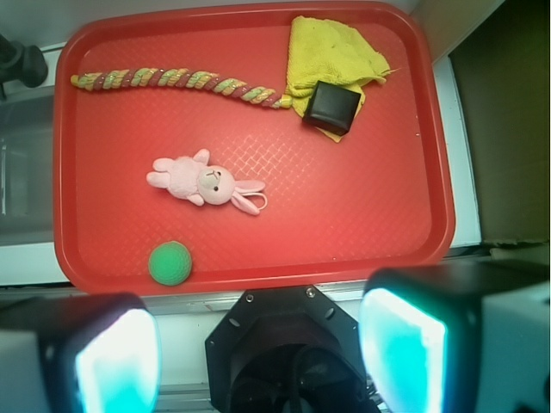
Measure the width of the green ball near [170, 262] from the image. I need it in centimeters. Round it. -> about 4cm
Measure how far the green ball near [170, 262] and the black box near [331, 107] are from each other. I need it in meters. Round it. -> about 0.21m
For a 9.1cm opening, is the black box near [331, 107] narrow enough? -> yep
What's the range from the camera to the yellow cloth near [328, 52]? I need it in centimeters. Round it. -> about 29cm
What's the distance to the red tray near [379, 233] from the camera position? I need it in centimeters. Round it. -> about 29cm
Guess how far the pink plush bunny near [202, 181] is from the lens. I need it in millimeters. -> about 265mm
